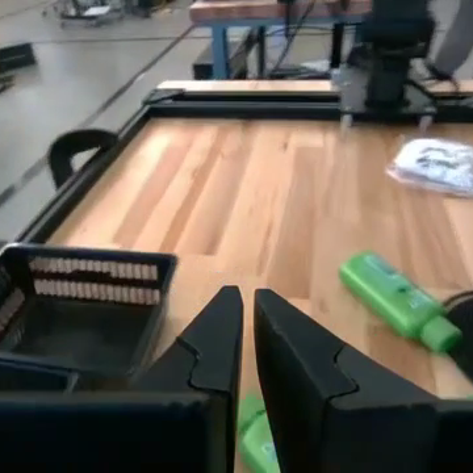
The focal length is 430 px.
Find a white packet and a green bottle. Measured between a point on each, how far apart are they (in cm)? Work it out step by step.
White packet: at (435, 163), depth: about 48.5 cm
Green bottle: at (406, 308), depth: about 31.2 cm
Offset across the image: about 17.9 cm
Depth offset = 48.5 - 31.2 = 17.3 cm
Straight-line distance = sqrt(offset across the image^2 + depth offset^2) = sqrt(17.9^2 + 17.3^2) = 24.9 cm
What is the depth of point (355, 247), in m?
0.409
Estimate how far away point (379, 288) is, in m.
0.332
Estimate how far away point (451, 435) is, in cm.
3.5
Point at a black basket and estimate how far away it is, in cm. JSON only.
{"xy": [62, 304], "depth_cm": 37.8}
